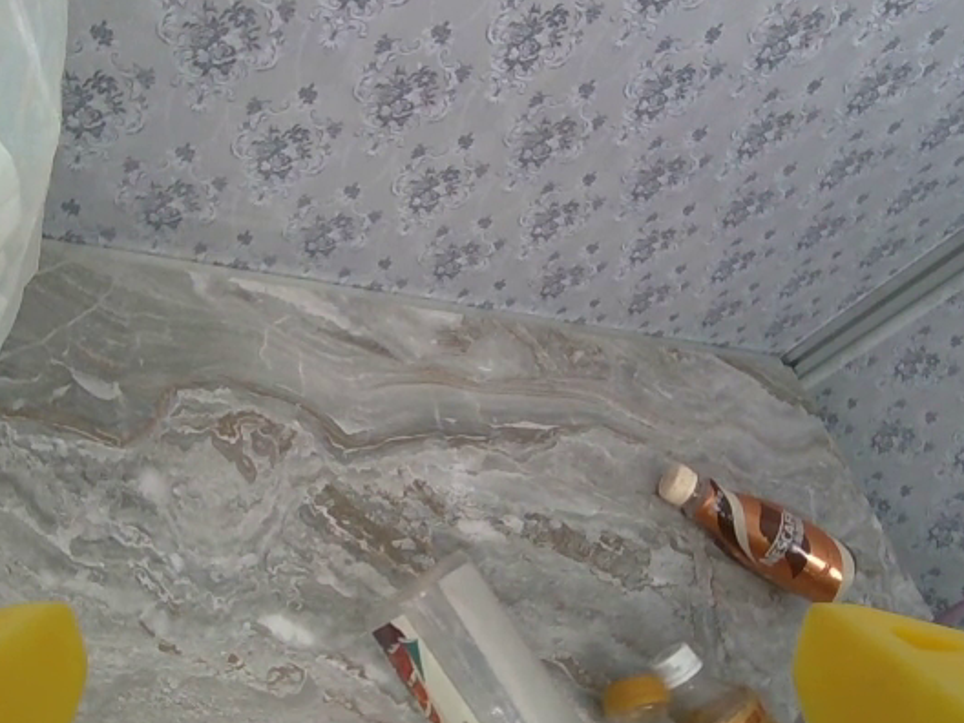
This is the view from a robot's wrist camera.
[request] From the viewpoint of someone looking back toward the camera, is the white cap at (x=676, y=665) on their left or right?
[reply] Left.
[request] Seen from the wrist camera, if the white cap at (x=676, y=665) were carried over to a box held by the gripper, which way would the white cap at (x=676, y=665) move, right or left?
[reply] Left.
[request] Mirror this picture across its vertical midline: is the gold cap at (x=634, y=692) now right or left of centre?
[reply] Left.
